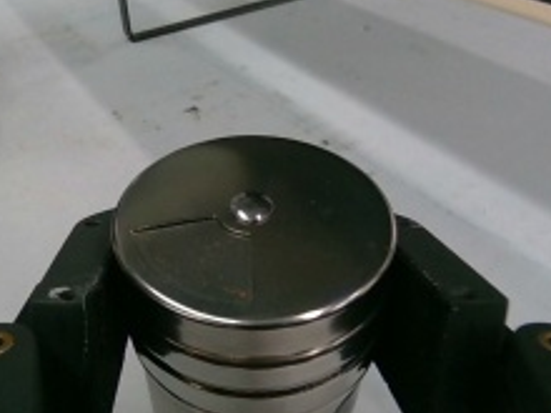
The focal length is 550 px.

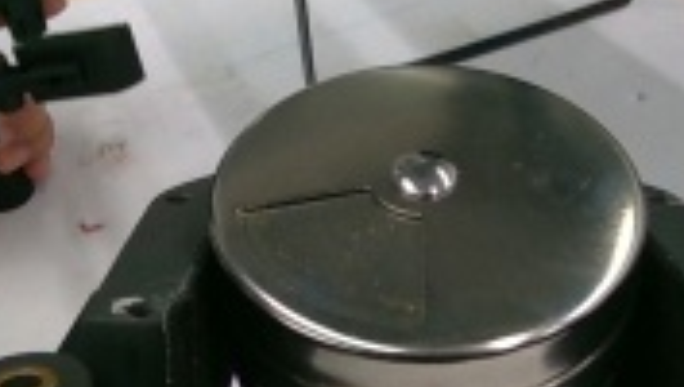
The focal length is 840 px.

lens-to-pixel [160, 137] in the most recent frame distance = 16.7 inches
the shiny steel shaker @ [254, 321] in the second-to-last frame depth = 2.7 inches
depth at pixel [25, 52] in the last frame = 11.2 inches
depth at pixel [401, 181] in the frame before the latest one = 9.9 inches
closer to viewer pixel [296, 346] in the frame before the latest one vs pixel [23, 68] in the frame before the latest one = Pixel [296, 346] in the frame before the latest one
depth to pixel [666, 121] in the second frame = 15.8 inches
